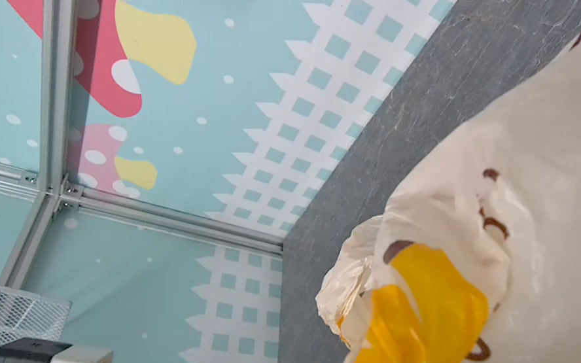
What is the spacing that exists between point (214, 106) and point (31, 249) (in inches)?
14.40

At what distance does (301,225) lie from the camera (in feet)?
2.818

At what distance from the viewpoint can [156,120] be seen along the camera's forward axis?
30.56 inches

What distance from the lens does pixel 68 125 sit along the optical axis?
785 millimetres

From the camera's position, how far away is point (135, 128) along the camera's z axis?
2.611 feet

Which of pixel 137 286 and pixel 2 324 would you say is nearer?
pixel 2 324

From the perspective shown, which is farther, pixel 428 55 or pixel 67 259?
pixel 67 259

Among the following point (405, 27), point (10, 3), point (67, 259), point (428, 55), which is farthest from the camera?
point (67, 259)

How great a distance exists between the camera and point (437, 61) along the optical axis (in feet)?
1.754

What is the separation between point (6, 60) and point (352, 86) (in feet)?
1.562

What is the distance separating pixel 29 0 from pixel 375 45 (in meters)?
0.439

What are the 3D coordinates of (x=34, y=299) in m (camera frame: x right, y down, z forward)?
(-0.321, 0.147, 0.655)

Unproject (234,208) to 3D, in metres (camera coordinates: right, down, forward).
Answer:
(-0.102, 0.054, 0.935)

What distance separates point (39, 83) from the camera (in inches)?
29.17

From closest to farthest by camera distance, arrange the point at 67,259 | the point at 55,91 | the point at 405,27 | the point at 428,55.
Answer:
1. the point at 428,55
2. the point at 405,27
3. the point at 55,91
4. the point at 67,259

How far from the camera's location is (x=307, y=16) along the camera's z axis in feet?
2.026

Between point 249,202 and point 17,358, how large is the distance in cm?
68.3

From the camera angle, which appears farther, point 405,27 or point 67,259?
point 67,259

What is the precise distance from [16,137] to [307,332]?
54.9 centimetres

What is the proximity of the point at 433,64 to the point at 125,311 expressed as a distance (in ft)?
2.105

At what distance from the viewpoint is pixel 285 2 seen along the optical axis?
0.608 m

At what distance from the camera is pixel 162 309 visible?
851 millimetres

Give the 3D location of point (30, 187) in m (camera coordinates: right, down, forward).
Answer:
(-0.421, 0.013, 0.861)
